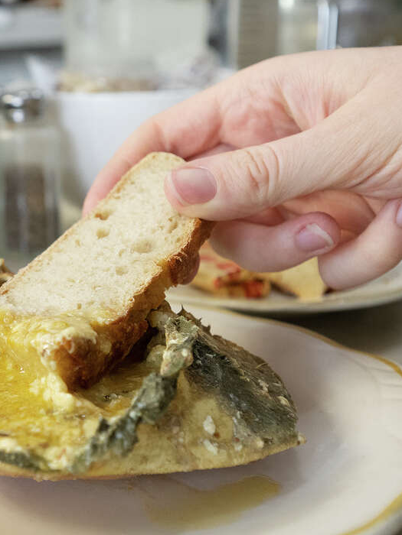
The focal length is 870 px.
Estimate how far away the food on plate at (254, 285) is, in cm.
40.0
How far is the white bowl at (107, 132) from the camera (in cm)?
49.9
